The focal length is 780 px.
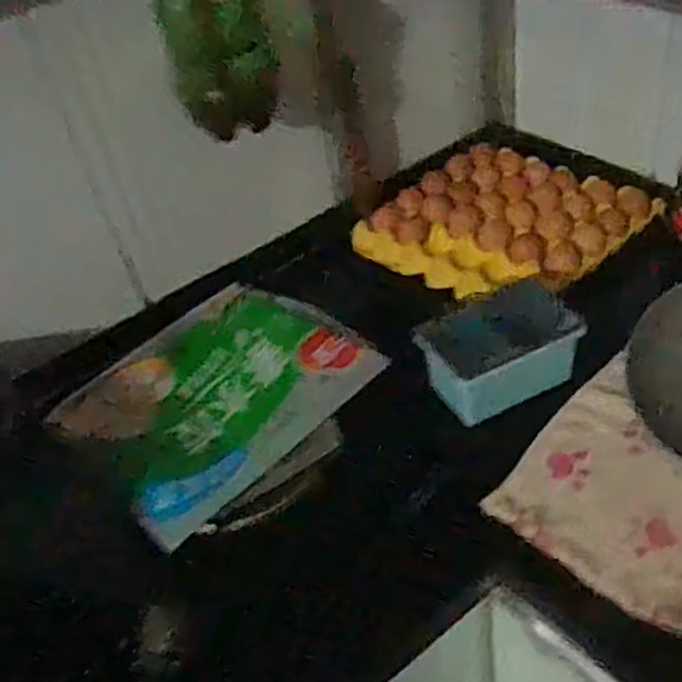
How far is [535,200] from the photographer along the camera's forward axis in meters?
1.024

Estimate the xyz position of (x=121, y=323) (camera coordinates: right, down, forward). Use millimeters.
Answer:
(-276, -22, 992)

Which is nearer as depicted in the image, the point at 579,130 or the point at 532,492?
the point at 532,492

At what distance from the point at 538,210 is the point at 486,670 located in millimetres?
598

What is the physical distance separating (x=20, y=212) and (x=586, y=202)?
2.218 feet

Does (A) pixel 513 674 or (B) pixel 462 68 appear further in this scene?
(B) pixel 462 68

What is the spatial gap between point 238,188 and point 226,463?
1.712ft

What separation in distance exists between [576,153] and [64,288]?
70.8cm

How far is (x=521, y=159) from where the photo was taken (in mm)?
1120

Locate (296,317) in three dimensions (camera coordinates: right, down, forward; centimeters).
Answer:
(-4.6, -2.4, 81.6)

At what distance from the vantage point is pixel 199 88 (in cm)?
79.6

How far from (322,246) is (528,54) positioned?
1.288 ft

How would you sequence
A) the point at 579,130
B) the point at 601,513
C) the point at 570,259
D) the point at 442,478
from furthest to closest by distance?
the point at 579,130 > the point at 570,259 > the point at 442,478 > the point at 601,513

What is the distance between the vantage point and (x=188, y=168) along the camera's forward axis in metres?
1.031

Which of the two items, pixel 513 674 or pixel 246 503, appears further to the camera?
pixel 513 674

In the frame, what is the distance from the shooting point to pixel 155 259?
3.290ft

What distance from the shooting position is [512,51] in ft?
3.590

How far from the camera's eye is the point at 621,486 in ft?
2.326

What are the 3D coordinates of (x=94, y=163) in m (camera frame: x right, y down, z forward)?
(-0.281, -0.202, 0.902)

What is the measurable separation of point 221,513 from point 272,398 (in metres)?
0.126

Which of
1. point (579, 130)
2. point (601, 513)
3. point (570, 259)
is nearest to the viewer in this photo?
point (601, 513)

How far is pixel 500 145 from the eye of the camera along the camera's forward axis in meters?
1.150

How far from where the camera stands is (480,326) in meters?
0.814
